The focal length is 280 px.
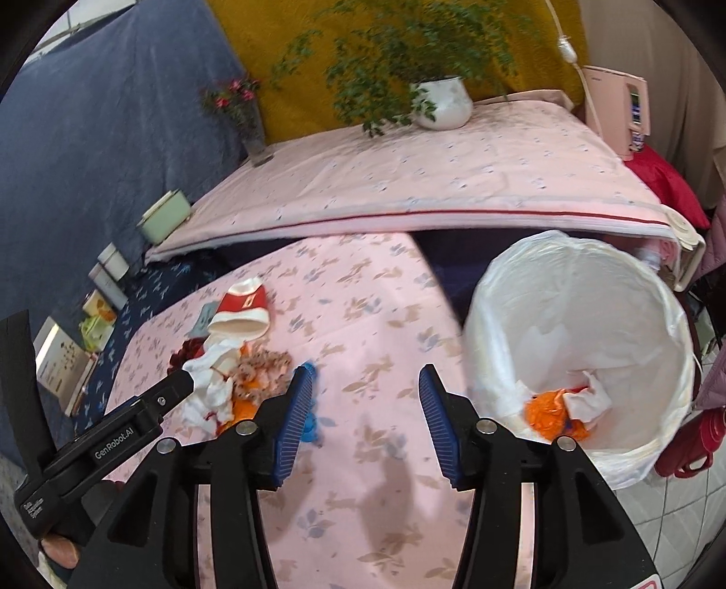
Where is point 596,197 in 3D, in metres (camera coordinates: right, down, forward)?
(0.311, -0.145, 0.262)

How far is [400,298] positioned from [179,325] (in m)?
0.408

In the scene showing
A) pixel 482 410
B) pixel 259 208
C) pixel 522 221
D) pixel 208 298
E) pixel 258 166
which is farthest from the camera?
pixel 258 166

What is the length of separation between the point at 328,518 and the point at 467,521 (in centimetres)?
10.7

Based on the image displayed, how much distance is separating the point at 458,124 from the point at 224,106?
2.712 ft

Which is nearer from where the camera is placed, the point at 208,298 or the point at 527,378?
the point at 527,378

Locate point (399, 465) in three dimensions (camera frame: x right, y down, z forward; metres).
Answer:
(0.027, 0.124, 0.191)

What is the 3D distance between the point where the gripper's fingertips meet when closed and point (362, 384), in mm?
127

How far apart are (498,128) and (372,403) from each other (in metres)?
0.660

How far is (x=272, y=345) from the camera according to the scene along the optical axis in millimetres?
324

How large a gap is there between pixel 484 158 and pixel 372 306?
35.2 cm

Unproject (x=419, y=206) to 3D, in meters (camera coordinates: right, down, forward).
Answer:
(0.075, -0.134, 0.363)

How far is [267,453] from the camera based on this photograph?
0.227 ft

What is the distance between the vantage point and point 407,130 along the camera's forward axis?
663mm

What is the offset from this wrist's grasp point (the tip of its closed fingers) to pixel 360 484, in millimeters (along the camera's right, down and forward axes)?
(-4, 104, 59)

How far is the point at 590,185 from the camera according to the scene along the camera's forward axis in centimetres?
28.6

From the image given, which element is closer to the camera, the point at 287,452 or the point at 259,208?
the point at 287,452

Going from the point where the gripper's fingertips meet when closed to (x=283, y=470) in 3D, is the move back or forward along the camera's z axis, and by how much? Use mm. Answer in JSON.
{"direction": "back", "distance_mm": 60}

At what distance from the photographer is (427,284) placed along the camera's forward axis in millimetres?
311

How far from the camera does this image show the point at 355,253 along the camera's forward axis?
0.391 meters

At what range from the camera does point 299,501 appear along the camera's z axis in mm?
190

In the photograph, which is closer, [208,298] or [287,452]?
[287,452]

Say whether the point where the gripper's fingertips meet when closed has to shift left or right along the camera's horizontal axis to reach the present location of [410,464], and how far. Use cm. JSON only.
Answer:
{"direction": "right", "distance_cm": 3.4}

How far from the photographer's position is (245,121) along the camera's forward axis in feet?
2.835

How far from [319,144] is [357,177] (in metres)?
0.480

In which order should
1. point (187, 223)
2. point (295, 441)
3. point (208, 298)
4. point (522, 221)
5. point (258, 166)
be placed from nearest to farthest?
point (295, 441), point (522, 221), point (208, 298), point (187, 223), point (258, 166)

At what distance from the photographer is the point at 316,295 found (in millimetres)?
358
